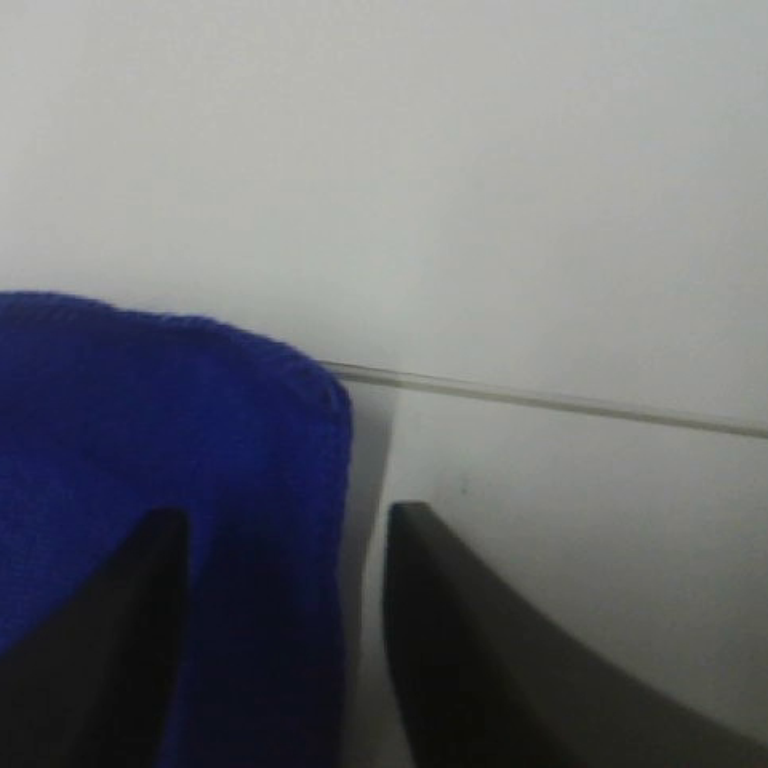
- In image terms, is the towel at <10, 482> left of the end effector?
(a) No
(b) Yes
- (b) Yes
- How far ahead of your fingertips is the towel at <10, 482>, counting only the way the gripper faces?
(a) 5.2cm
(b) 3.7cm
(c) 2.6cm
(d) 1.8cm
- (b) 3.7cm
